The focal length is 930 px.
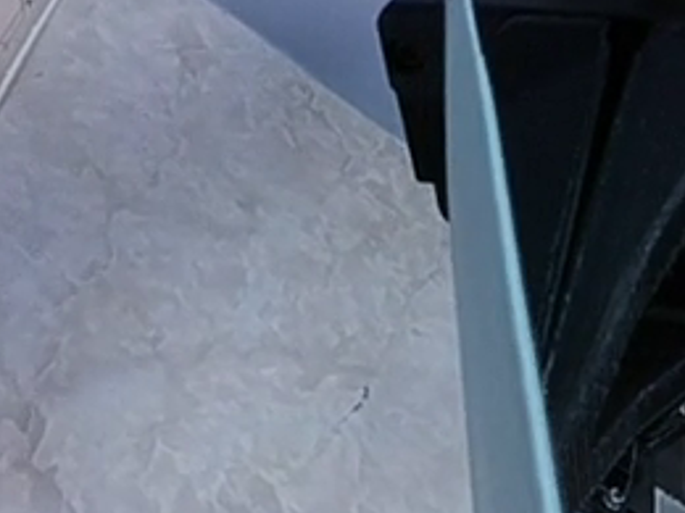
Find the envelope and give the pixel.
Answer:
(515,482)

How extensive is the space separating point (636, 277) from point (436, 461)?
349mm

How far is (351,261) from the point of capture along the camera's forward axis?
53.3 cm

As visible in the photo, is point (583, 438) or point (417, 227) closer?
point (583, 438)

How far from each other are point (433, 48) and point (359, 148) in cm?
46.0

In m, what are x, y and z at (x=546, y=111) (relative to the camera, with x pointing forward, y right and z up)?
(0.138, 0.031, 0.022)

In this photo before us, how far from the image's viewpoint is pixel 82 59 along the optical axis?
52.3 cm

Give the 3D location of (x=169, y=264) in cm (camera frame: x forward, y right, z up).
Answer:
(45.2, -8.5, -0.4)

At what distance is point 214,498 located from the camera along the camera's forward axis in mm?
374

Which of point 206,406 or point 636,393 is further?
point 206,406

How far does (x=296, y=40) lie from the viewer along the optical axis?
71.5 centimetres

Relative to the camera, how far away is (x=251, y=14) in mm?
717

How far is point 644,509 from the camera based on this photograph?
497 mm

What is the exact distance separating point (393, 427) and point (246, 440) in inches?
3.41

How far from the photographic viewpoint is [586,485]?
125 mm

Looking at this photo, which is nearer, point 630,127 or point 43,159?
point 630,127

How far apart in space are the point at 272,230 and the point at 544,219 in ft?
1.283

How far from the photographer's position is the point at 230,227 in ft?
1.626
